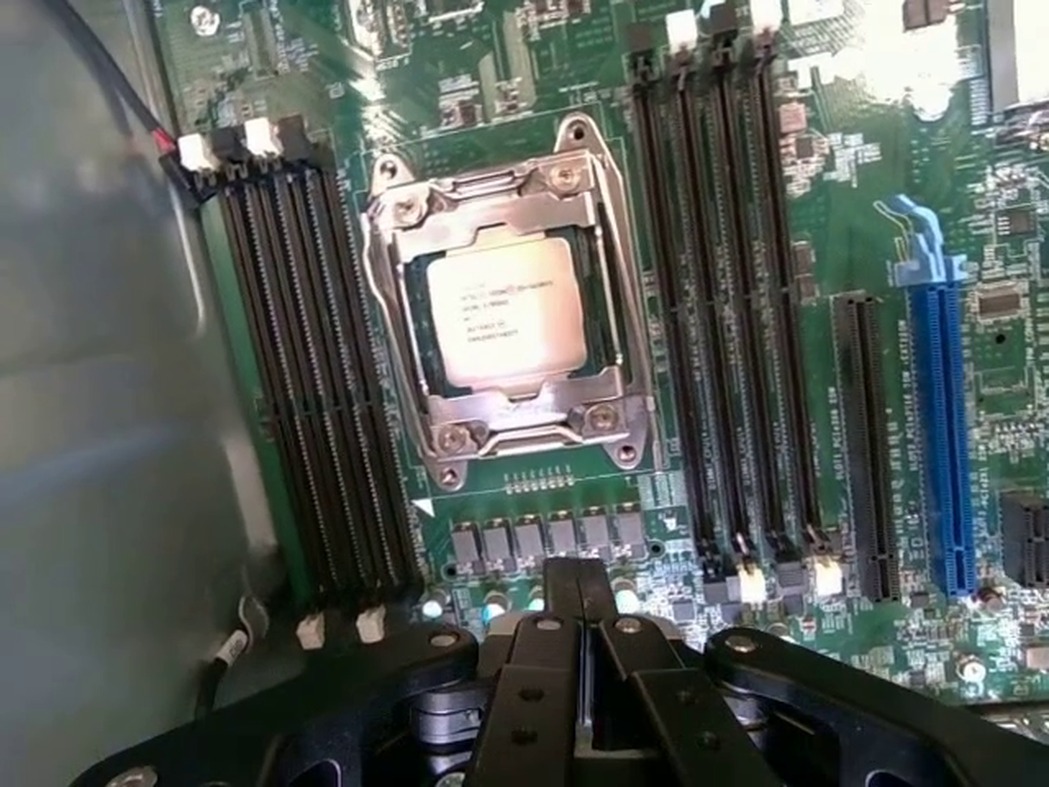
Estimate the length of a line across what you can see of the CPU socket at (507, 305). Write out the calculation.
Actual size ≈ 7.7 cm
Endpoints: (384, 324), (640, 285)
Size in the image = √((640 − 384)² + (324 − 285)²) = 259 px
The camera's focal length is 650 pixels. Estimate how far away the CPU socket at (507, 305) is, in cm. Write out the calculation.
Distance = focal length × actual size ÷ size in the image = 650 × 7.7 ÷ 259 = 19.3 cm
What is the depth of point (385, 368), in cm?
20.2
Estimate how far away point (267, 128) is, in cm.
17.5
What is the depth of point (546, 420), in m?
0.192
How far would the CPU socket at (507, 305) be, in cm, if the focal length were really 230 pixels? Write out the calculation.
Distance = focal length × actual size ÷ size in the image = 230 × 7.7 ÷ 259 = 6.8 cm
